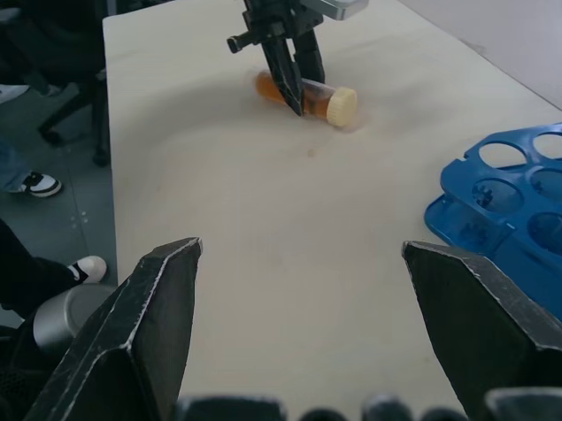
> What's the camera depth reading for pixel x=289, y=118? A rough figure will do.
Looking through the camera, pixel x=289, y=118 is about 34 cm away.
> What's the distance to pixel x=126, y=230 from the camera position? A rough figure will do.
The distance between the lens and pixel x=126, y=230 is 28 cm.
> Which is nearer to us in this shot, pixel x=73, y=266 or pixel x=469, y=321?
In this photo, of pixel x=73, y=266 and pixel x=469, y=321, the one closer to the camera is pixel x=469, y=321.
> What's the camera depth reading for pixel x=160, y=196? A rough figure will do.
Pixel x=160, y=196 has a depth from the camera of 30 cm.
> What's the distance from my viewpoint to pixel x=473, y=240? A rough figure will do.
From the viewpoint of this photo, pixel x=473, y=240 is 23 cm away.
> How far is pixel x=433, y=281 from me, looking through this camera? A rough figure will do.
The depth at pixel x=433, y=281 is 9 cm.
